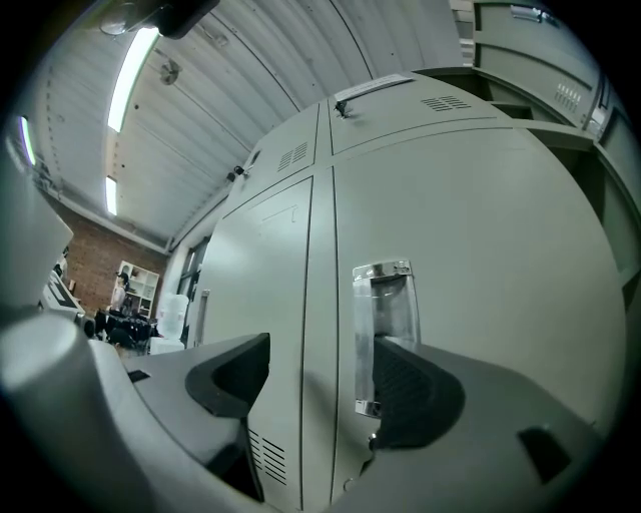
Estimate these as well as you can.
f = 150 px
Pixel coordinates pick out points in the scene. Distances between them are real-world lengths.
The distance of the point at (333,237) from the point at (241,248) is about 154 millimeters.
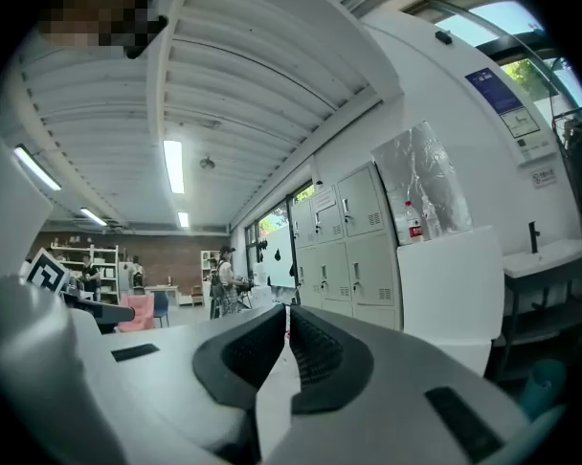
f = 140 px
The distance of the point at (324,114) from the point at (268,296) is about 3060 millimeters.
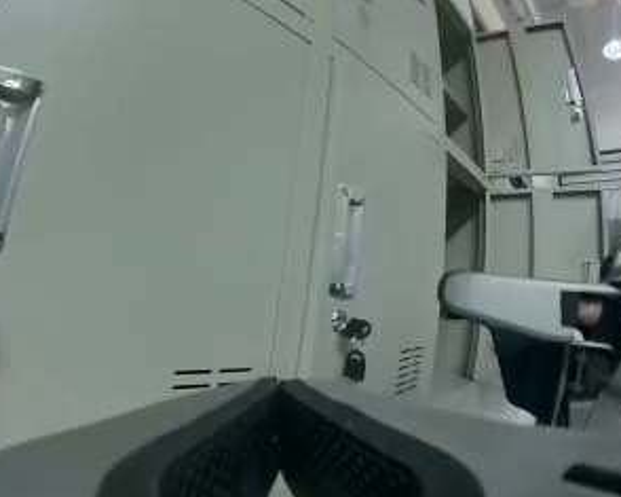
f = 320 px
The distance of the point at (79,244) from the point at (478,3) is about 5007 millimeters.
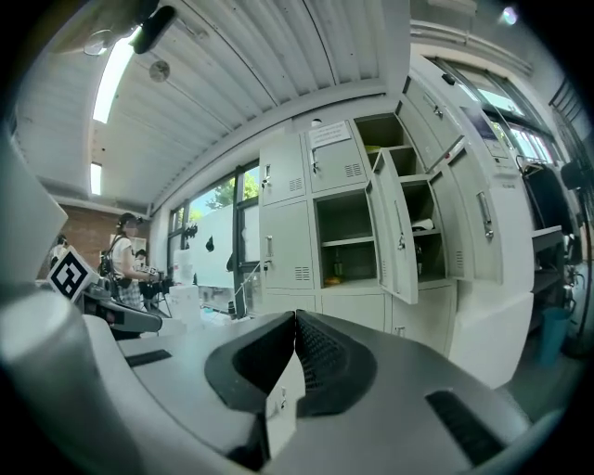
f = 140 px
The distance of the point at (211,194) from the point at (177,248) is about 1660 millimeters.
